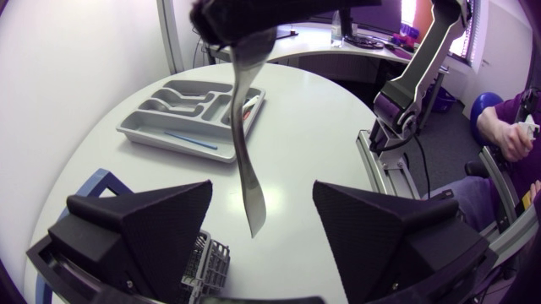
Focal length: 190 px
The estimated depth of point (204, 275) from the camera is 0.141 metres.
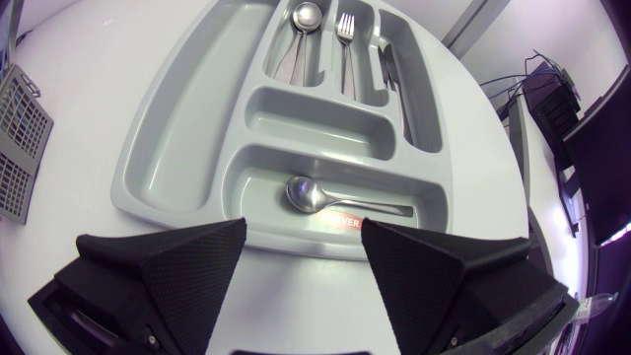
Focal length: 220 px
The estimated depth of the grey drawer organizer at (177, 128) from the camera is 0.182 metres.
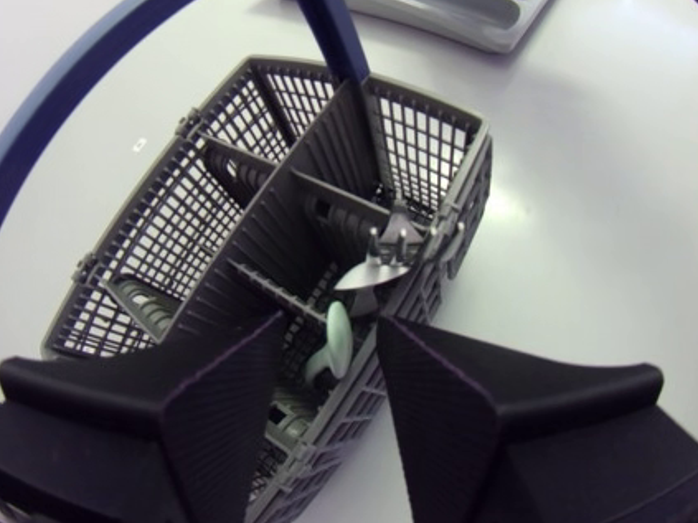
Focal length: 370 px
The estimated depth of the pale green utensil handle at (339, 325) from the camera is 0.113 metres.
